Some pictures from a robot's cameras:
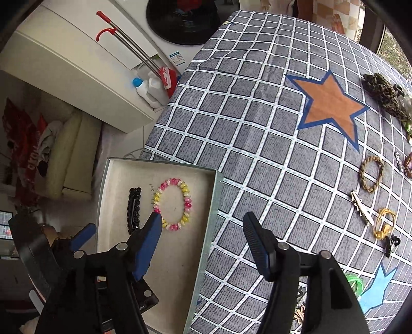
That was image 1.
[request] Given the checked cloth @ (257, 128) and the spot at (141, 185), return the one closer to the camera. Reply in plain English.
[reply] The checked cloth @ (257, 128).
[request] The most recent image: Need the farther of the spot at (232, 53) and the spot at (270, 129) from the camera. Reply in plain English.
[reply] The spot at (232, 53), it's more distant.
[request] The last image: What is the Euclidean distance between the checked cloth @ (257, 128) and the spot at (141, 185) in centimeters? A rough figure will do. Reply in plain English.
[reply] ~21 cm
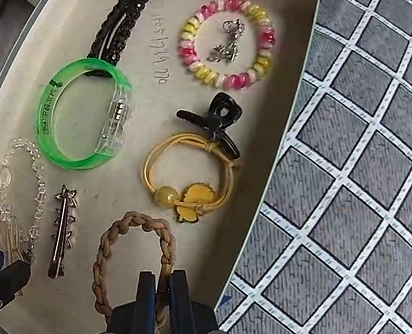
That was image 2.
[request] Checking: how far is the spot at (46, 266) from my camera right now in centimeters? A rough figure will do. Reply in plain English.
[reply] Around 19 cm.
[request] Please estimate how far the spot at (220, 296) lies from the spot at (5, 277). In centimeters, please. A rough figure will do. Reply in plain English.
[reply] Around 13 cm, point to point.
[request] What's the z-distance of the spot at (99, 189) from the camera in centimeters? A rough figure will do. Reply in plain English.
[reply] About 19 cm from the camera.
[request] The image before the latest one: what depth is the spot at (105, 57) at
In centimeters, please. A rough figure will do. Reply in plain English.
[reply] I'd estimate 63 cm.
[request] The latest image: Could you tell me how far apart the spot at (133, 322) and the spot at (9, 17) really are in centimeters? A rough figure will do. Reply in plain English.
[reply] I'd say 149 cm.
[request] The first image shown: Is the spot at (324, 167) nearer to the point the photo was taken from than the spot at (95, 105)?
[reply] Yes.
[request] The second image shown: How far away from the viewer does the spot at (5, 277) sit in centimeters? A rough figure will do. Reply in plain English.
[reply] 14 cm.
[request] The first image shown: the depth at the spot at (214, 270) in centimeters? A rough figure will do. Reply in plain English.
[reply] Around 19 cm.
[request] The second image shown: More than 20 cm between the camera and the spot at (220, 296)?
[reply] No.
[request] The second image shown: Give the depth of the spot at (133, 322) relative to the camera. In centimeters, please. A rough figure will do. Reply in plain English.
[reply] It's roughly 8 cm from the lens.
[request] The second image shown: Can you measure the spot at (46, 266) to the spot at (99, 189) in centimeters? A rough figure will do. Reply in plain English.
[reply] Around 7 cm.
